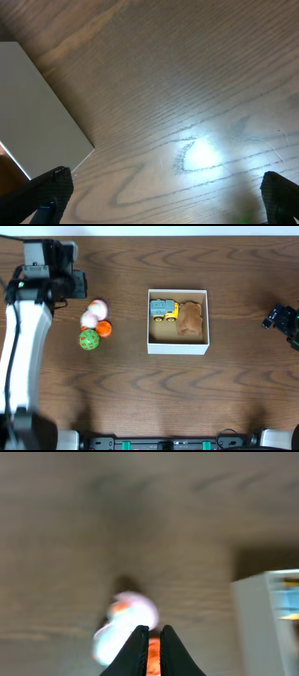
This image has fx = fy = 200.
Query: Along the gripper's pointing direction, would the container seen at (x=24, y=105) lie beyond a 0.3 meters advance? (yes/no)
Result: No
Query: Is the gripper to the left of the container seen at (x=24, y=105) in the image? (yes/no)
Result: No
